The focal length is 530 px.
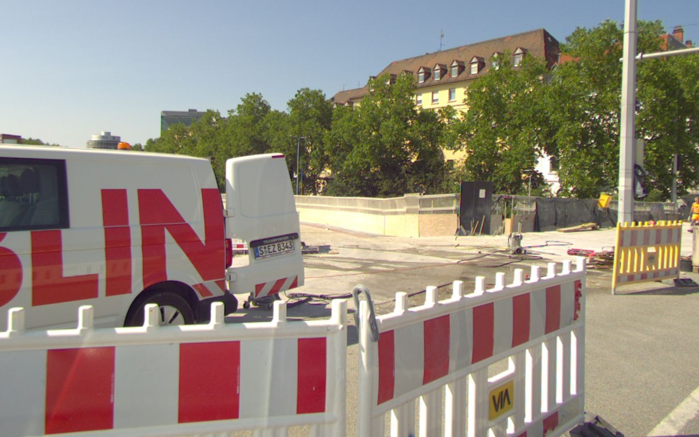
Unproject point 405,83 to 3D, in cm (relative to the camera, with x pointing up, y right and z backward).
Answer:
(1572, 664, -6488)

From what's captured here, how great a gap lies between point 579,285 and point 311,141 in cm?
6684

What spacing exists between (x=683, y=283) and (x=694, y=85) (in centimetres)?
3876

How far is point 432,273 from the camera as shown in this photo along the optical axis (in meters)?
11.3

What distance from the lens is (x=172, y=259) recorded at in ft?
16.1

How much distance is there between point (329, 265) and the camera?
12478 mm

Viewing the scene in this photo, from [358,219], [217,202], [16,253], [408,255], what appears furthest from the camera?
[358,219]

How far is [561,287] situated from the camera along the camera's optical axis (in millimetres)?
9328

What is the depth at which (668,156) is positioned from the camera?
45991mm

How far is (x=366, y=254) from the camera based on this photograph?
14.6 metres

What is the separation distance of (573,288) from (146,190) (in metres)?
7.18

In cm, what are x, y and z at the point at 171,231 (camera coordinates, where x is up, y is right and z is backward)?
(-12, -168, -492)

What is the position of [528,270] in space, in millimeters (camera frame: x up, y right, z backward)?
(-1034, 3666, -11713)

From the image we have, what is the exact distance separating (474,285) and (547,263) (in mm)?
3892

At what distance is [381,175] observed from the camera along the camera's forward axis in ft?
207

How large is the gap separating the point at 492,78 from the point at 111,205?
52.3m

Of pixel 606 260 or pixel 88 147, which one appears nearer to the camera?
pixel 88 147

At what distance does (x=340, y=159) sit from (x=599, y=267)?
178 feet

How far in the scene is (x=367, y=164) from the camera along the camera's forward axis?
6424cm

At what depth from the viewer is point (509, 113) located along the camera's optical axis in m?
53.9

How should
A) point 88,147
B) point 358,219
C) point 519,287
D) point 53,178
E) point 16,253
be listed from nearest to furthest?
1. point 16,253
2. point 53,178
3. point 88,147
4. point 519,287
5. point 358,219

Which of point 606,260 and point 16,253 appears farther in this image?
point 606,260

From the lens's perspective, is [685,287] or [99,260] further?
[685,287]
